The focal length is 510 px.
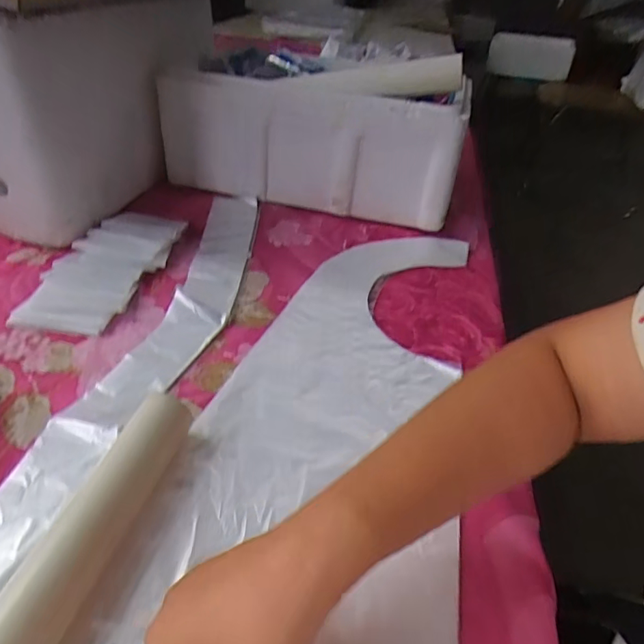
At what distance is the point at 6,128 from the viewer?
49.8cm

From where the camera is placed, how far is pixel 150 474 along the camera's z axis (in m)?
0.342

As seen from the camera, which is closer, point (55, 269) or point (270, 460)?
point (270, 460)

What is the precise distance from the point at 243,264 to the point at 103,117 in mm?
230

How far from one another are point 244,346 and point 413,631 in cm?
27.0

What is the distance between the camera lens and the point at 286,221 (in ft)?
2.179

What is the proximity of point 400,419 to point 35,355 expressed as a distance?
0.319 metres

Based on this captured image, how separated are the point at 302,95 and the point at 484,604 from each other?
53.7 centimetres

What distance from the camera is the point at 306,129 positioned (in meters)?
0.618

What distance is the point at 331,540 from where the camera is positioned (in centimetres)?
22.5

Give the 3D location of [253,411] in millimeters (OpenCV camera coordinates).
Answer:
(-54, 72, 405)

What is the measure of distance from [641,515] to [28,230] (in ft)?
2.446

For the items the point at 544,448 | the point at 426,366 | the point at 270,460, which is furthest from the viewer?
the point at 426,366

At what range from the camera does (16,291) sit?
0.507 m

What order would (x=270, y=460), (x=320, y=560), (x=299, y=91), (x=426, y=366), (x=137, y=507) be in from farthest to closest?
(x=299, y=91), (x=426, y=366), (x=270, y=460), (x=137, y=507), (x=320, y=560)

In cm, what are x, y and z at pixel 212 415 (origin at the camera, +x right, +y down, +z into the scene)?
(-8.6, 7.4, 40.1)

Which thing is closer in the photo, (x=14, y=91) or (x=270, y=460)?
(x=270, y=460)

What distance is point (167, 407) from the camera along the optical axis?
1.201 feet

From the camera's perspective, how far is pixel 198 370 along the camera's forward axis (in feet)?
1.453

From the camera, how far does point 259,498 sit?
35.2cm

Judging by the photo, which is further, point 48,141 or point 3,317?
point 48,141

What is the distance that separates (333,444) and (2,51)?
0.447m

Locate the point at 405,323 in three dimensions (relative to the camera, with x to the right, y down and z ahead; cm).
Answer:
(8.5, 0.2, 51.8)
